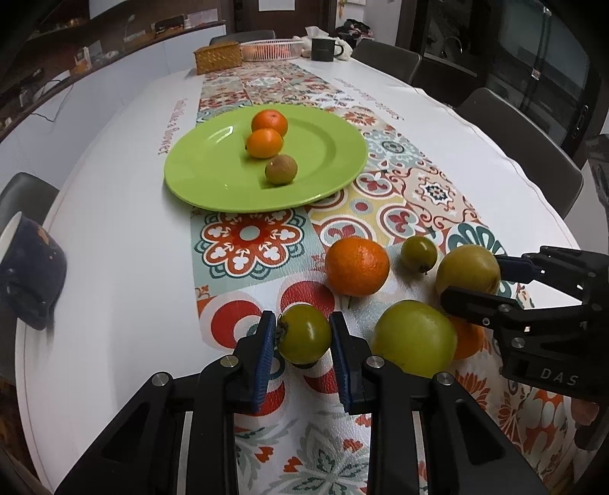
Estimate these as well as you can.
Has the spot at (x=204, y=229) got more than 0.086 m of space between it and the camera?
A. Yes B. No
A
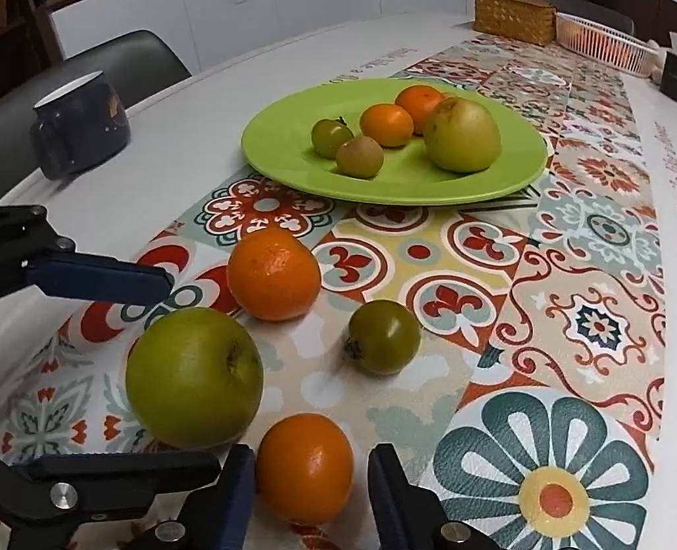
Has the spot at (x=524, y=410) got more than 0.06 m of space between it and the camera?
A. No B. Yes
B
